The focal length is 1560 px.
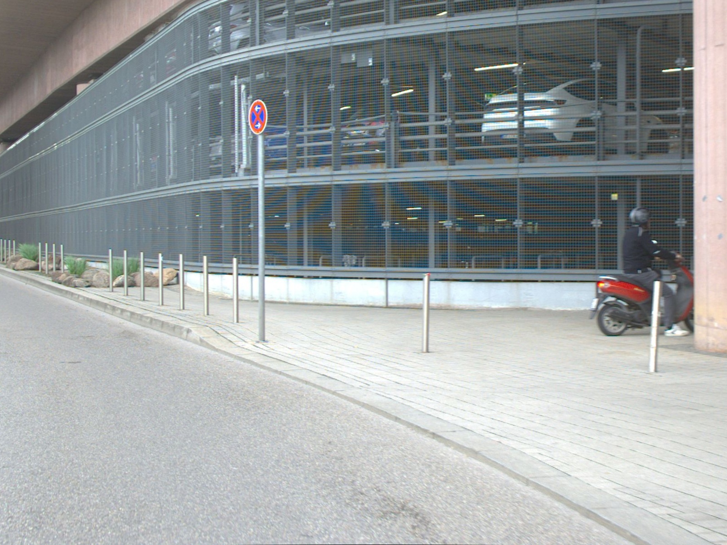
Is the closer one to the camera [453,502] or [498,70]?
[453,502]

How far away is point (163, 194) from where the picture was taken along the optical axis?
1603 inches

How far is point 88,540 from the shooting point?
7.57 metres

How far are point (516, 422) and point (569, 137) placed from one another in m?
16.4

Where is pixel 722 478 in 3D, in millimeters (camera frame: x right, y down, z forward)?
(2071, 1183, 9005)

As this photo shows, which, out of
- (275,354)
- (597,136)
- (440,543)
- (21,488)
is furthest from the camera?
(597,136)

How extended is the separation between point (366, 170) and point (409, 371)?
45.9 ft

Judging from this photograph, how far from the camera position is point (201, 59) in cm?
3526

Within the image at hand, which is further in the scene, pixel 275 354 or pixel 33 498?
pixel 275 354

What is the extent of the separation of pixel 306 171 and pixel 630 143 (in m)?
6.33

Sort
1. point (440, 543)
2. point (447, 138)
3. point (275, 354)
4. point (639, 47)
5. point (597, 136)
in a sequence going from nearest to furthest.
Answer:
1. point (440, 543)
2. point (275, 354)
3. point (597, 136)
4. point (447, 138)
5. point (639, 47)

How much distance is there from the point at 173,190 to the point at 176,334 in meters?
17.5

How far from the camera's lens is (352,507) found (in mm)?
8368

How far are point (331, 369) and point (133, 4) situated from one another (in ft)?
128

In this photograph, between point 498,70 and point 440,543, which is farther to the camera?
point 498,70

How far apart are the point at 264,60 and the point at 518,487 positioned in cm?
2347

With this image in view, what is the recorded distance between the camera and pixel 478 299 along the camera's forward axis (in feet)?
89.8

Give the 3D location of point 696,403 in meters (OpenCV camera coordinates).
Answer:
(2.68, 1.05, 12.55)

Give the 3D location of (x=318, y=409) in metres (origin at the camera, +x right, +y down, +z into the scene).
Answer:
(-0.38, 1.13, 12.96)

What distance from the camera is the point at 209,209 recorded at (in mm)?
34576

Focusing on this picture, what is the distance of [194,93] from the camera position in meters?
36.3

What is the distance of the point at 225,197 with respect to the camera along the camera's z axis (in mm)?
33724

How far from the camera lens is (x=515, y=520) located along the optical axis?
26.4 ft
